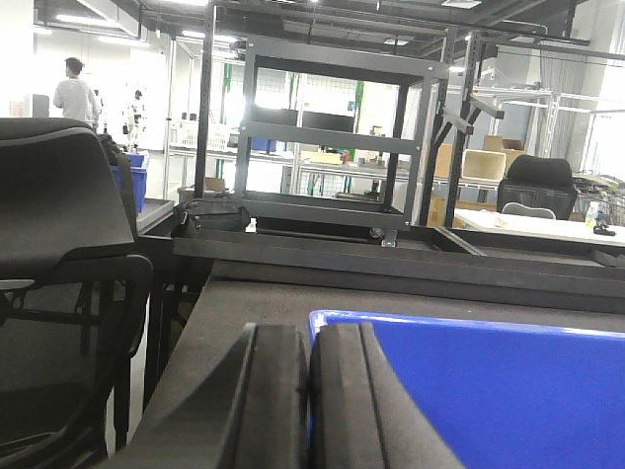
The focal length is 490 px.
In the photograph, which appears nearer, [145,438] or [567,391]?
[145,438]

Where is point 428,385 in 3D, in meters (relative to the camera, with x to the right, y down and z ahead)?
(0.108, 0.141, 0.473)

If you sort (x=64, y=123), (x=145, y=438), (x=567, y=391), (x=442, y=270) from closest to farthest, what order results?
(x=145, y=438) → (x=567, y=391) → (x=64, y=123) → (x=442, y=270)

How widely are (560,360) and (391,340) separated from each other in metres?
0.169

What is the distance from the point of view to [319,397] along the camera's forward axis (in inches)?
3.30

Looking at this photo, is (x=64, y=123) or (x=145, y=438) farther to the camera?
(x=64, y=123)

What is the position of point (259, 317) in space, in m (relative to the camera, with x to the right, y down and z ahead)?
(-0.096, 0.147, 0.877)

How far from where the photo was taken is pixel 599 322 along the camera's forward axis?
1044mm

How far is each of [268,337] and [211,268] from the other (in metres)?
0.963

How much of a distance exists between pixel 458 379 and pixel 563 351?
107mm

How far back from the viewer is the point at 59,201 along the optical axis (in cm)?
80.9

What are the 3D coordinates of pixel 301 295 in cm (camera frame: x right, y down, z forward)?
(-2.3, 12.1, 97.8)

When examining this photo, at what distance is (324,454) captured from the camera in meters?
0.071

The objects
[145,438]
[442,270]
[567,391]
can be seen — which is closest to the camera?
[145,438]

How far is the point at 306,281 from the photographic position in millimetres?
1037

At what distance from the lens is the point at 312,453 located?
2.86 inches

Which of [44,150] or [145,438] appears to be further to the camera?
[44,150]

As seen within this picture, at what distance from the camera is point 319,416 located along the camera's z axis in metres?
0.079

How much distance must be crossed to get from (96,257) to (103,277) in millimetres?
38

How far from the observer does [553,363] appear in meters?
0.502

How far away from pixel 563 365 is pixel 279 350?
0.488m

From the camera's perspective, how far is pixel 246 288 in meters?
0.986

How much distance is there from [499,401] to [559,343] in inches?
3.30
